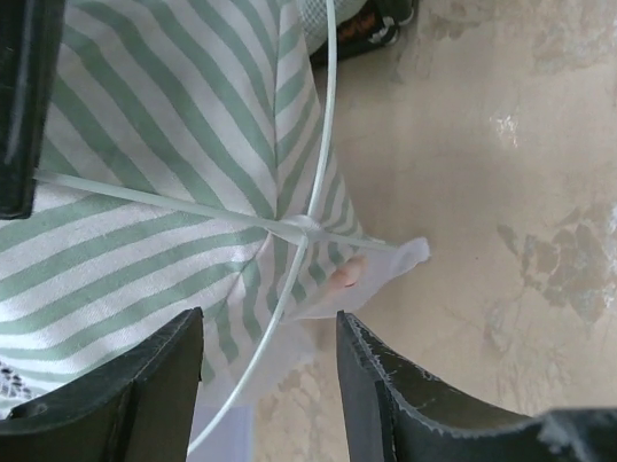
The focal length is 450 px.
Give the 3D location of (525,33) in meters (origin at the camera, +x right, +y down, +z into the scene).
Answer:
(0.214, -0.194, 0.453)

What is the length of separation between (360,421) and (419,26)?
54.6cm

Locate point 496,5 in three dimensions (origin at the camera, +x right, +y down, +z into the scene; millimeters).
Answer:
(197, -237, 482)

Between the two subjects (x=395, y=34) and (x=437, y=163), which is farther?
(x=395, y=34)

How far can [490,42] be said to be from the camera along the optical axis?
479mm

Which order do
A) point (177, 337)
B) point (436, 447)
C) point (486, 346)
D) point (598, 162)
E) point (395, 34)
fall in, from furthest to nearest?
point (395, 34), point (486, 346), point (598, 162), point (177, 337), point (436, 447)

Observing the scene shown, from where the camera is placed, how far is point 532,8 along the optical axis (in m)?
0.45

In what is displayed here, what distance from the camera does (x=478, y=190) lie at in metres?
0.46

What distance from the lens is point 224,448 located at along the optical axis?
640 mm

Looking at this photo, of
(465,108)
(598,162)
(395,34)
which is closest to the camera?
(598,162)

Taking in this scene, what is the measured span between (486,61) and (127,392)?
49.9 cm

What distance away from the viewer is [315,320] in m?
0.59

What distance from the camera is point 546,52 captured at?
0.44 meters

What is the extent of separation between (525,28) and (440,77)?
9.3 centimetres

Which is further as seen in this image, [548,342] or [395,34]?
[395,34]

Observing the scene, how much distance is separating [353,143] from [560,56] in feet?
0.81

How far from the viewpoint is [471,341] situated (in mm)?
437

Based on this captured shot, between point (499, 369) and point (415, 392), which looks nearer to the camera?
point (415, 392)

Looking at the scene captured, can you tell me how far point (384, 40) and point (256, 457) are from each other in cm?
58.5

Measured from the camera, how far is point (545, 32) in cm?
44.0

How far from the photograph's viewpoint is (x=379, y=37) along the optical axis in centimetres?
55.1

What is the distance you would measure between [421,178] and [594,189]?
0.561 feet

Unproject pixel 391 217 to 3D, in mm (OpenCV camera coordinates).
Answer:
(97, -16, 530)
